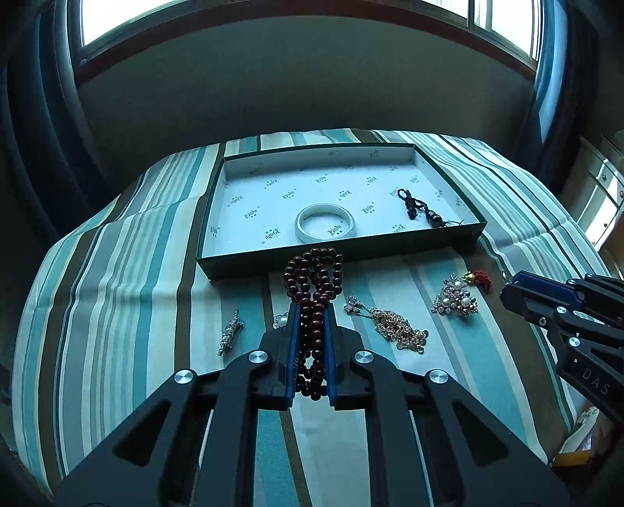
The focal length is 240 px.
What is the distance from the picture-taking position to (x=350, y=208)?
309 mm

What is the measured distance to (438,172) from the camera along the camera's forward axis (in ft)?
1.07

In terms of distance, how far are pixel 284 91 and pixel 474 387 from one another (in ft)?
2.73

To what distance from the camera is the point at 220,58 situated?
50.1 cm

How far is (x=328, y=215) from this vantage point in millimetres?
300

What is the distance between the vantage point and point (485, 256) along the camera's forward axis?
9.86 inches

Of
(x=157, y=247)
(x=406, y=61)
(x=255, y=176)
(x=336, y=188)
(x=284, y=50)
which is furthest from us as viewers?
(x=406, y=61)

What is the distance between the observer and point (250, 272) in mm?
238

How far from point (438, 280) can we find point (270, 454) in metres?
0.23

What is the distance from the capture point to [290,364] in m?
0.08

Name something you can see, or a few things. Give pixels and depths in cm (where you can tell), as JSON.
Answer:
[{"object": "smooth white bangle", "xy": [325, 223]}, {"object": "striped cloth", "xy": [117, 296], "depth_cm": 21.7}, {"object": "box", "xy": [393, 250], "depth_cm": 24.8}, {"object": "glossy dark-red bead string", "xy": [314, 281]}]

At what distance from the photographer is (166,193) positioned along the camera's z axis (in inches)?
15.08

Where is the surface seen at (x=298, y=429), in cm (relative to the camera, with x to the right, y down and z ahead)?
(-1.1, 13.5, 14.7)

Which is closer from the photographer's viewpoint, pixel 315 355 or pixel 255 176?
pixel 315 355

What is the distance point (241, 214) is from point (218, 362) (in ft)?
0.63

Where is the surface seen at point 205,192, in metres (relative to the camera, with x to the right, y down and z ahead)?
(-0.180, -0.103, 0.368)

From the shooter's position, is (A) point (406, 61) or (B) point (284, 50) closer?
(B) point (284, 50)

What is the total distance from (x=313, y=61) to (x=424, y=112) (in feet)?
1.58
